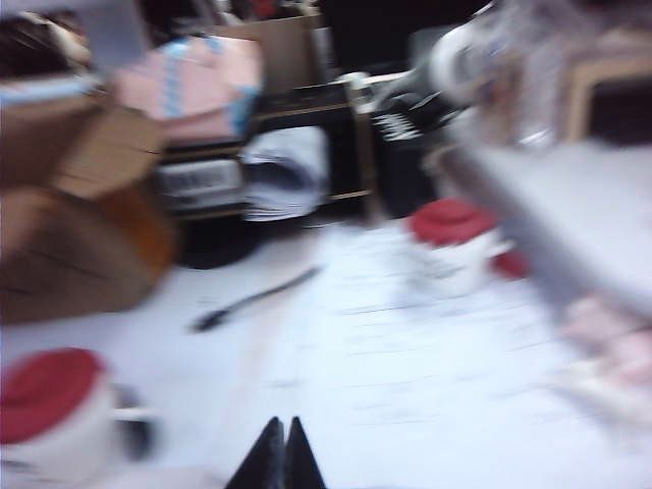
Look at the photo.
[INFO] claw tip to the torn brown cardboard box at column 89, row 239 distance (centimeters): 32.1
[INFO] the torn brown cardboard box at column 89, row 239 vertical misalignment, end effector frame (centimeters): 10.4 down
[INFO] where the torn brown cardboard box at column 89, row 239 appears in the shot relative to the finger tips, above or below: above
